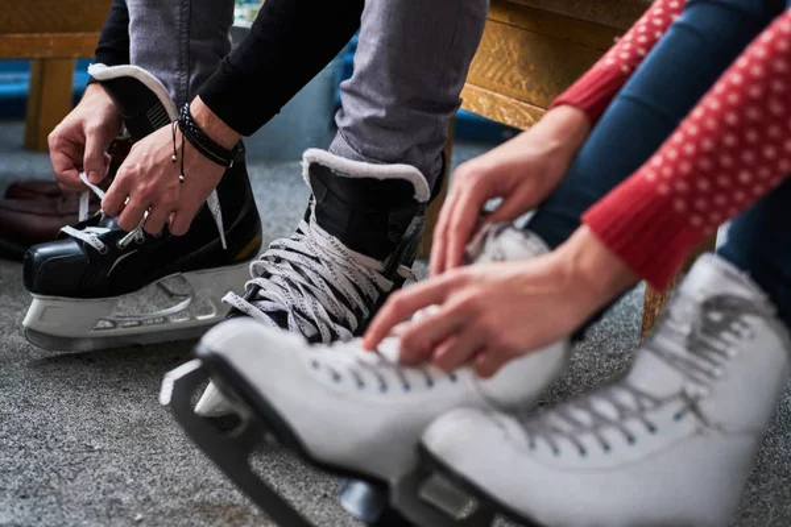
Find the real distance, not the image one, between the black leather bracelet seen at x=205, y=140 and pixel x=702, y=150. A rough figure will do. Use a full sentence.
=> From the black leather bracelet seen at x=205, y=140 to pixel x=702, y=150 it is 0.6 m.
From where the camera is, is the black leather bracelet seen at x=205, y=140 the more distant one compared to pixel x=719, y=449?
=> yes
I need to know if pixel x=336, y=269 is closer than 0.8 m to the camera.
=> no
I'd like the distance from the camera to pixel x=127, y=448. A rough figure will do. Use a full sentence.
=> The camera depth at pixel x=127, y=448 is 1.4 m.
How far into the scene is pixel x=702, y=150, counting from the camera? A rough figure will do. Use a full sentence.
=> Measured from the camera, pixel x=702, y=150 is 1.0 m away.
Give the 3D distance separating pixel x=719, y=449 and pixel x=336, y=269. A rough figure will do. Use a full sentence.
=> In the real scene, pixel x=719, y=449 and pixel x=336, y=269 are separated by 0.5 m, point to point.
